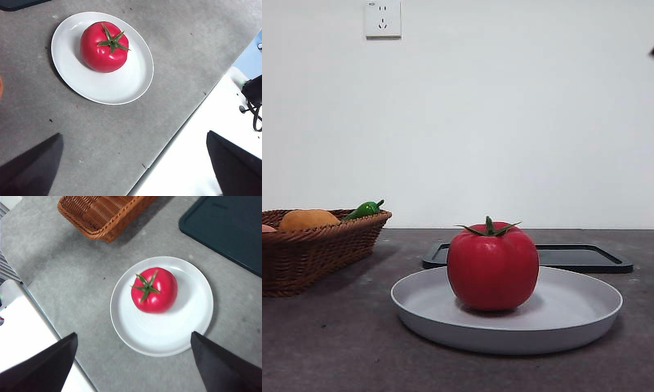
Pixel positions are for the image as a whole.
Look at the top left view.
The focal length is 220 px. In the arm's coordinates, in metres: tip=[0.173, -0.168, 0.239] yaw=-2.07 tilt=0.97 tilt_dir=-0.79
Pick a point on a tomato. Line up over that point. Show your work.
Tomato: pixel (104, 47)
Going straight down, the gripper lands at: (73, 188)
Gap right in the picture ≈ 0.009 m
Gap up in the picture ≈ 0.197 m
Picture right, in the arm's axes = (cos(yaw), sin(yaw)) = (cos(-2.07), sin(-2.07)) = (-0.479, -0.878)
Picture up, in the arm's axes = (-sin(yaw), cos(yaw)) = (0.878, -0.479)
Move = gap right * picture right + gap up * picture up = 0.009 * (-0.479, -0.878) + 0.197 * (0.878, -0.479) = (0.169, -0.102) m
Goal = tip + move = (0.173, -0.168) + (0.169, -0.102) = (0.342, -0.270) m
Distance to move = sqrt(0.169^2 + (-0.102)^2) = 0.197 m
Already lined up (within 0.02 m)? 0.197 >= 0.02, so no
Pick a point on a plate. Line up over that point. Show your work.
Plate: pixel (128, 82)
Going straight down, the gripper lands at: (73, 188)
Gap right in the picture ≈ 0.071 m
Gap up in the picture ≈ 0.180 m
Picture right, in the arm's axes = (cos(yaw), sin(yaw)) = (cos(-2.07), sin(-2.07)) = (-0.479, -0.878)
Picture up, in the arm's axes = (-sin(yaw), cos(yaw)) = (0.878, -0.479)
Move = gap right * picture right + gap up * picture up = 0.071 * (-0.479, -0.878) + 0.180 * (0.878, -0.479) = (0.124, -0.149) m
Goal = tip + move = (0.173, -0.168) + (0.124, -0.149) = (0.297, -0.317) m
Distance to move = sqrt(0.124^2 + (-0.149)^2) = 0.194 m
Already lined up (within 0.02 m)? 0.194 >= 0.02, so no
